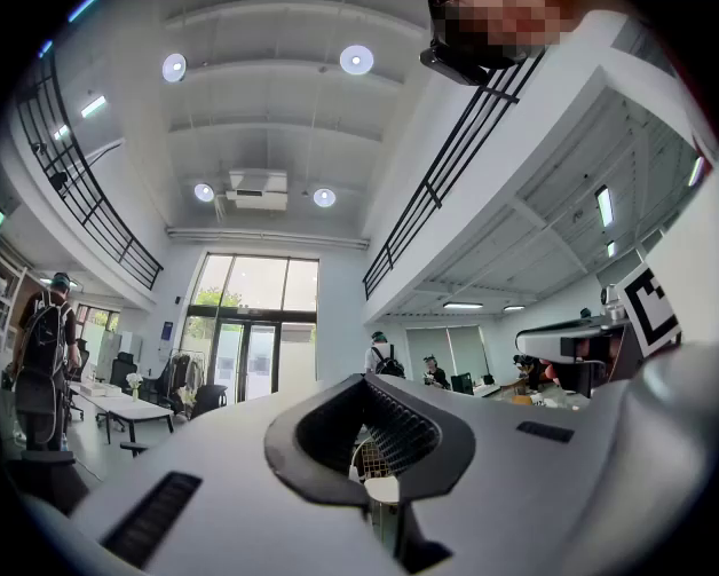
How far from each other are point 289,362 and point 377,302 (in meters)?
2.63

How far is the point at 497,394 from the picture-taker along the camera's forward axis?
4.31 metres

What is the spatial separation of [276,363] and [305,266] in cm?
291.1

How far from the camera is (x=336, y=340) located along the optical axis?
4.29m

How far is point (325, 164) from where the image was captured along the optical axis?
4.07 m

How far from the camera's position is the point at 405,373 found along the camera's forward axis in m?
4.39

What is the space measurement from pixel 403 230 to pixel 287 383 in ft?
14.17

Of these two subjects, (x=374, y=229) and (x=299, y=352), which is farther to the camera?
(x=374, y=229)

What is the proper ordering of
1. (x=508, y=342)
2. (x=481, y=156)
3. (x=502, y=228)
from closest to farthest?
1. (x=481, y=156)
2. (x=502, y=228)
3. (x=508, y=342)

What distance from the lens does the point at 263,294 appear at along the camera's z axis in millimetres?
4452

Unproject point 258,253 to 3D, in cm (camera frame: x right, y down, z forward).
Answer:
(-312.4, -106.2, 484.5)

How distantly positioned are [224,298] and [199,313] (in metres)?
0.82

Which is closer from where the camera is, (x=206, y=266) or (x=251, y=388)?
(x=251, y=388)

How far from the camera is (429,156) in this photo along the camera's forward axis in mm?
2380

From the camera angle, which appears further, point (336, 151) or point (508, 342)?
point (508, 342)

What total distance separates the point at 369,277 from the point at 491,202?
379.4cm

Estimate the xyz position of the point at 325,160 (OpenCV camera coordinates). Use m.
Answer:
(-0.910, -3.421, 3.991)

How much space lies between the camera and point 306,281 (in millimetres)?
4989

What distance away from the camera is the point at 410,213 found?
3.02 m

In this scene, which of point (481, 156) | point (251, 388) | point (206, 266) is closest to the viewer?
point (481, 156)

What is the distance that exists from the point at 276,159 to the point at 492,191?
498.0 cm

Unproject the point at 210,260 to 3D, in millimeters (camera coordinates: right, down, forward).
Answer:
(-4675, -864, 4400)

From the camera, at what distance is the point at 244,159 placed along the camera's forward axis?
3.55 m
